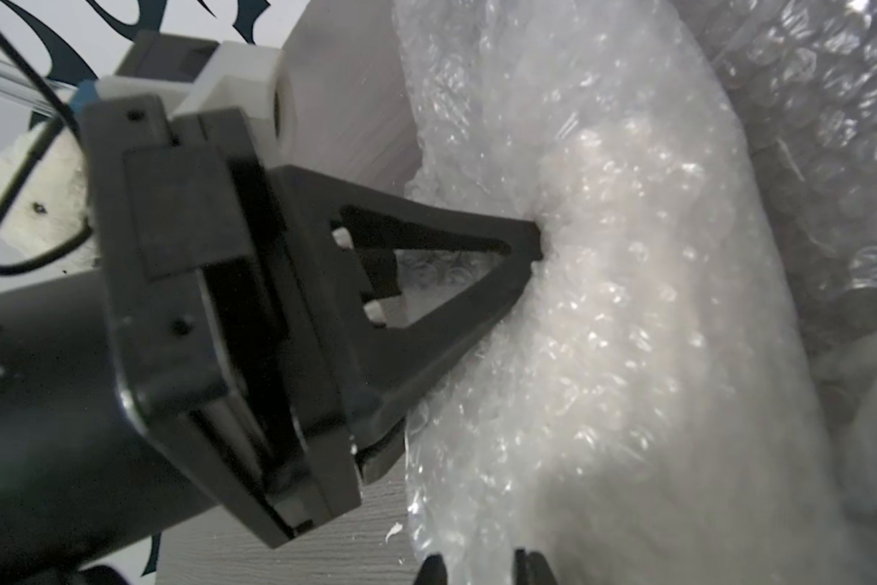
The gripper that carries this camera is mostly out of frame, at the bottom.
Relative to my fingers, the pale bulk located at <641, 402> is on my right.
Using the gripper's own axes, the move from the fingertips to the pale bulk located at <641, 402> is 3.0 cm to the right, 2.5 cm up and 1.9 cm forward.
